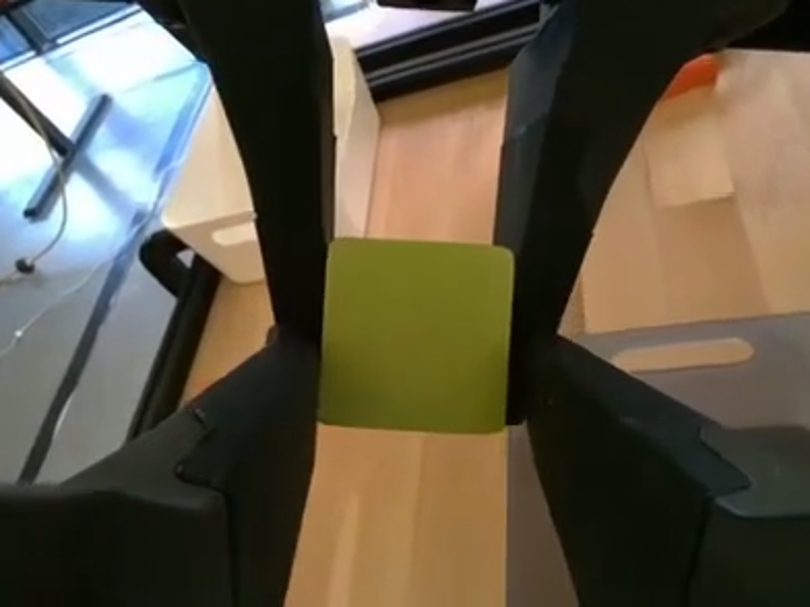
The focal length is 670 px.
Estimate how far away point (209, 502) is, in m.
0.06
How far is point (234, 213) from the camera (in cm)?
47.6
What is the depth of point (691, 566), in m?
0.06
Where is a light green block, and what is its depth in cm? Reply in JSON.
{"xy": [420, 296], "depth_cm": 11.1}
